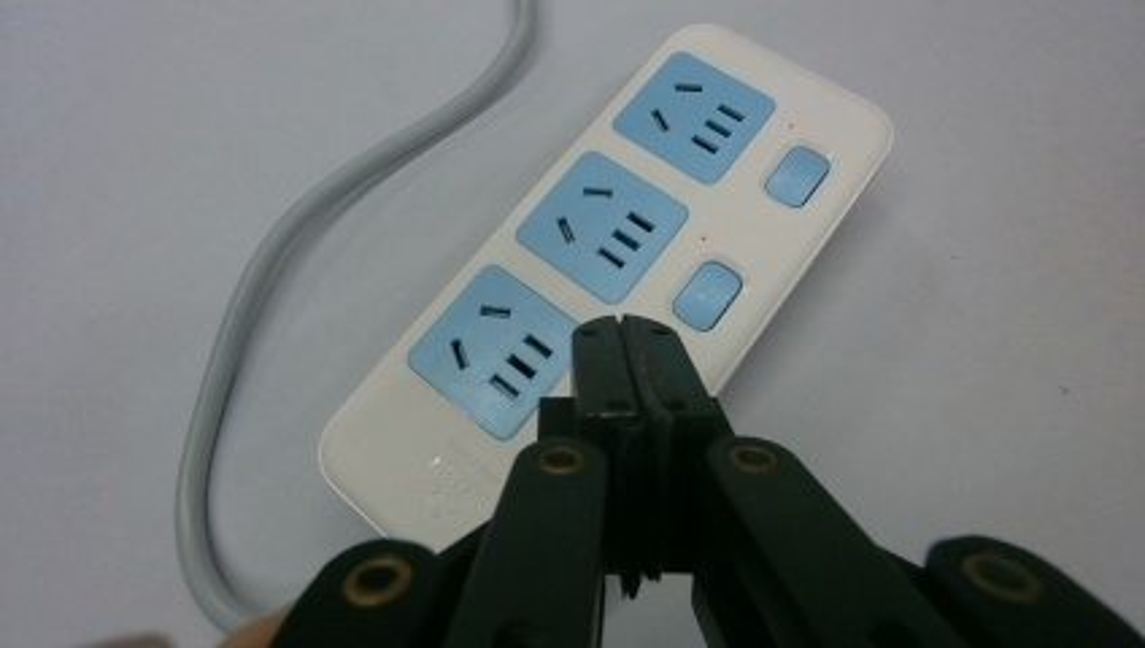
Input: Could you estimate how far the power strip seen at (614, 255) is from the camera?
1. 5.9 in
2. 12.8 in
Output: 1
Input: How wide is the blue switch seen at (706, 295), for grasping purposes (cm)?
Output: 1.1 cm.
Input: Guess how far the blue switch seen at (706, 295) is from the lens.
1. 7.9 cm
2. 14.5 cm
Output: 2
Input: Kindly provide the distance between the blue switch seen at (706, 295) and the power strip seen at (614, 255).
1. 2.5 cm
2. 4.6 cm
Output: 1
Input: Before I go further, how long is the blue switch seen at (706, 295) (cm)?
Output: 1.7 cm.
